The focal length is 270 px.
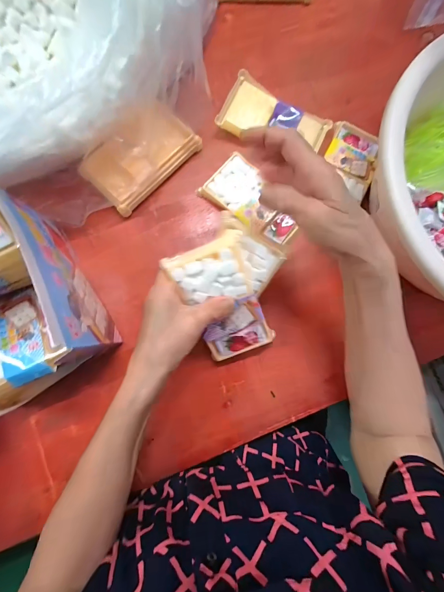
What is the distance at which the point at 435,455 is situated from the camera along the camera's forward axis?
10.14 inches

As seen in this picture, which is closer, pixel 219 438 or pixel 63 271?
pixel 63 271

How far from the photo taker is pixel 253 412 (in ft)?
1.073

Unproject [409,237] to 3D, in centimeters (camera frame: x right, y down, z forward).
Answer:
(16.7, -5.2, 24.0)

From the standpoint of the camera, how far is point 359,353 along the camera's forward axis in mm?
264

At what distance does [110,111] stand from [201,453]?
15.14 inches

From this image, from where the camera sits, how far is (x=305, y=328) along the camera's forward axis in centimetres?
33.4

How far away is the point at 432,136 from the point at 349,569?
45.4 centimetres

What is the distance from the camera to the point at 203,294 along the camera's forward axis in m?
0.264

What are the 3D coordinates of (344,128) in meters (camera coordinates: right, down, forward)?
(0.165, -0.227, 0.365)

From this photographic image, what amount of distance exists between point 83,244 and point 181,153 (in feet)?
0.549

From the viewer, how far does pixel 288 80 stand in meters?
0.383

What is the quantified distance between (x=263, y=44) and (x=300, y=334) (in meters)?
0.399

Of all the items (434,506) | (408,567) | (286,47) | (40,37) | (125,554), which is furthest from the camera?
(286,47)

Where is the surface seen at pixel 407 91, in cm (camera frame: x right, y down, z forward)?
(17.7, -19.6, 25.7)

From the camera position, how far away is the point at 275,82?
0.381 meters

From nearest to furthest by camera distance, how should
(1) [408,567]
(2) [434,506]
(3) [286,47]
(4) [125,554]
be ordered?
1. (1) [408,567]
2. (2) [434,506]
3. (4) [125,554]
4. (3) [286,47]

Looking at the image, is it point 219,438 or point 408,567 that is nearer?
point 408,567

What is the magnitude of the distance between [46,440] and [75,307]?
19.0 cm

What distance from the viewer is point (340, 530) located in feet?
0.725

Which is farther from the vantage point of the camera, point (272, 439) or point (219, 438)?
point (272, 439)

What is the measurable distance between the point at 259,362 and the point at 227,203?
204 millimetres

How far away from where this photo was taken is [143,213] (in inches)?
13.56
